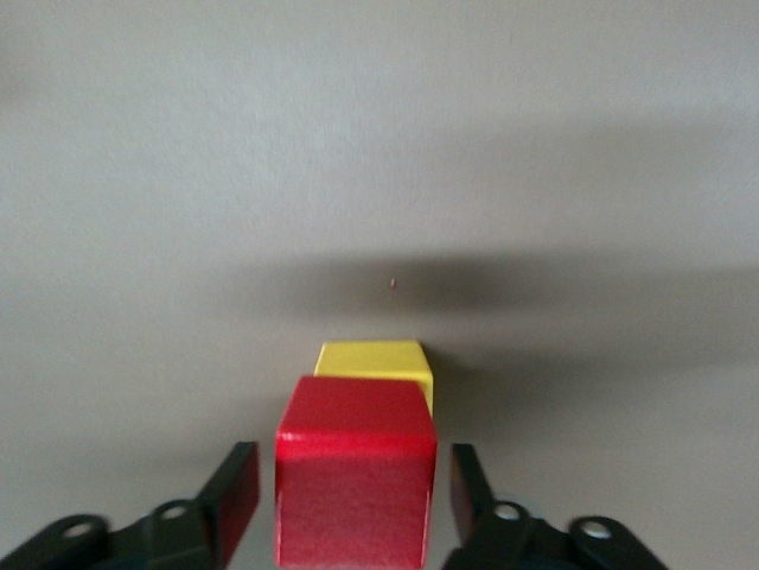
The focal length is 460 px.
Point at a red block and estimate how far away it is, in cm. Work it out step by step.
Position in the image: (357, 439)
Edge pixels: (276, 471), (432, 473)
Size in pixels = √((432 − 276)² + (473 − 471)²) = 156 px
True size ≈ 4.8 cm
Distance from the camera = focal length × true size / size in pixels = 460 × 4.8 / 156 = 14.2 cm
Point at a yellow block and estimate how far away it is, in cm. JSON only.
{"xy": [354, 359], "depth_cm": 21.2}
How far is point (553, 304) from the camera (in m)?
0.239
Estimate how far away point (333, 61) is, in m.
0.214
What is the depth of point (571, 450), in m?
0.257
